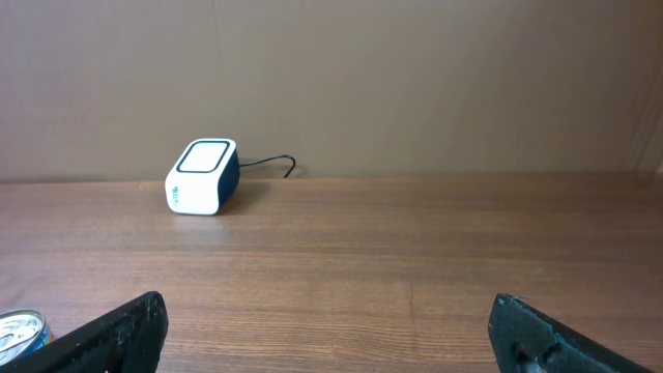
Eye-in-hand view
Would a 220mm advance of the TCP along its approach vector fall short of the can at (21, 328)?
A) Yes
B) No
B) No
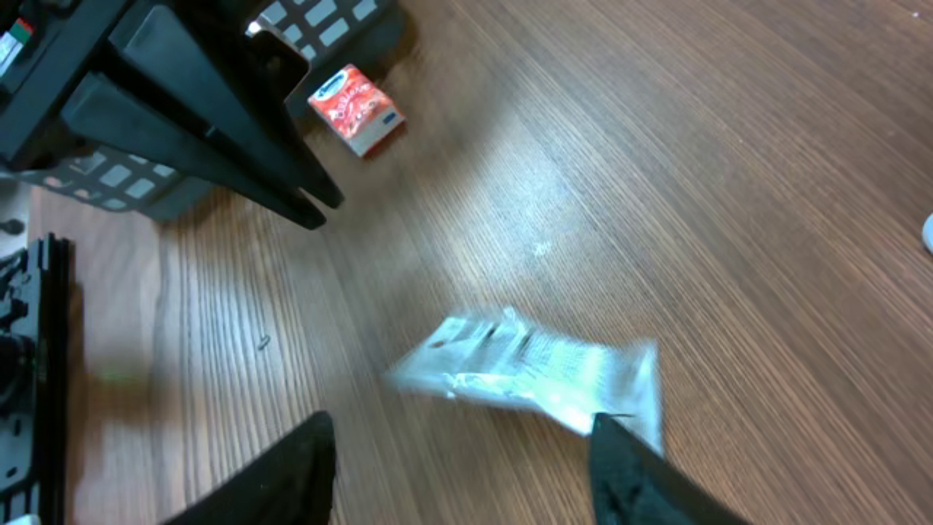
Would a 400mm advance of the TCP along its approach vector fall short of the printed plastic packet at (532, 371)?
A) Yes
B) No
B) No
